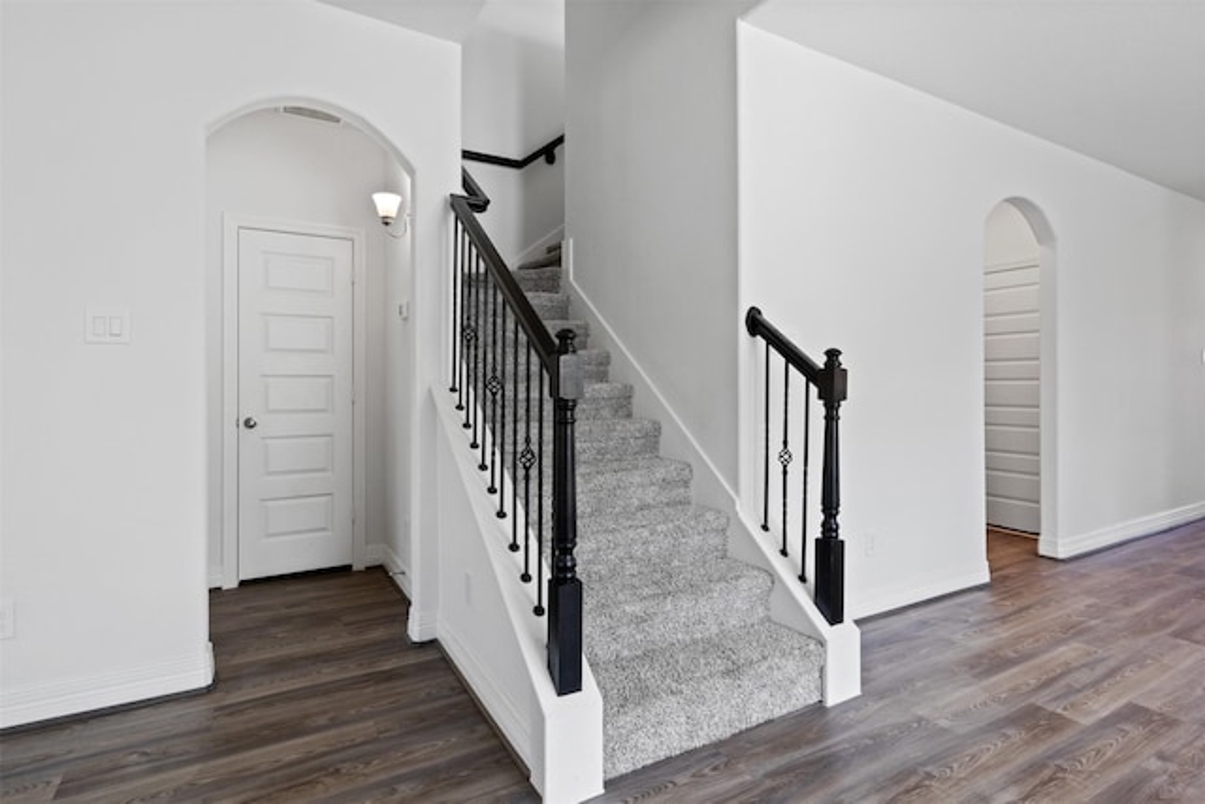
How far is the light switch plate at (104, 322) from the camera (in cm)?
241.2
